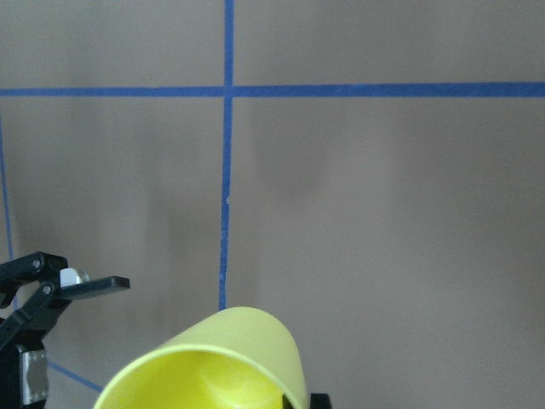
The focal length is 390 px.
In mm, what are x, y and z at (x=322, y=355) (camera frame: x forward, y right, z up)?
(374, 47, -145)

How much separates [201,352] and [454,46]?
26.4 centimetres

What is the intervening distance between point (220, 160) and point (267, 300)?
14.7cm

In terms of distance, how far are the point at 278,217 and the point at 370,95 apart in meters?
0.136

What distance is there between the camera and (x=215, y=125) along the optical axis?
0.390m

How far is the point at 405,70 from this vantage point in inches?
11.77

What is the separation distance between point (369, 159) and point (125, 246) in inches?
12.40

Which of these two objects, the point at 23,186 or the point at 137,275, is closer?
the point at 137,275

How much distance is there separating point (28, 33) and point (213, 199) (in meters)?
0.346

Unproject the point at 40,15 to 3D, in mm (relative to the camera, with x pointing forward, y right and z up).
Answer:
(486, -289, 233)

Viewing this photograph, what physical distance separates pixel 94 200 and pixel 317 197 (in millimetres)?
301

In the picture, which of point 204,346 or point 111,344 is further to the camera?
point 111,344

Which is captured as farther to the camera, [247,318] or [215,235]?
[215,235]

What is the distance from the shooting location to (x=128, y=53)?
428 millimetres

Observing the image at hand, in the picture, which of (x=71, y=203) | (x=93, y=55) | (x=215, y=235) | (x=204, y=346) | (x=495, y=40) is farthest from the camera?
(x=71, y=203)

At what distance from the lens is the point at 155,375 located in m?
0.160

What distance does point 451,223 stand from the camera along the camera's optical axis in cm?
30.1

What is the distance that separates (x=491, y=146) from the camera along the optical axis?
280 mm

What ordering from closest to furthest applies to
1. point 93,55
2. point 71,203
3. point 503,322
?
point 503,322 < point 93,55 < point 71,203

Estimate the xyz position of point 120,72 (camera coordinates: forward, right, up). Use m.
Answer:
(0.438, -0.170, 0.146)

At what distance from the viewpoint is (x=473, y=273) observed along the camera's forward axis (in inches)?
11.79

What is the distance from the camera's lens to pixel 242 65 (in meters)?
0.364

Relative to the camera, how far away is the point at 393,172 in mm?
315
